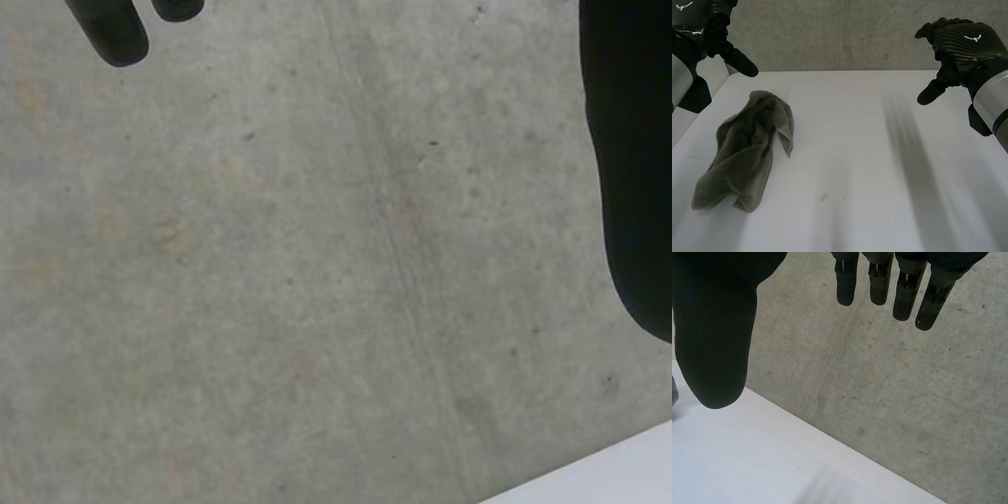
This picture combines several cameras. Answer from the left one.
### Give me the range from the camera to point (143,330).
0.676 metres.

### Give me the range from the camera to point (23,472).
0.657 metres.

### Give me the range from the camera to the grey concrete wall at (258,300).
0.696 metres.

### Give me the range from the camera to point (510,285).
0.746 metres.

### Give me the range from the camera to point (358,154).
0.715 metres.

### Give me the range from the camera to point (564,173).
0.758 metres.

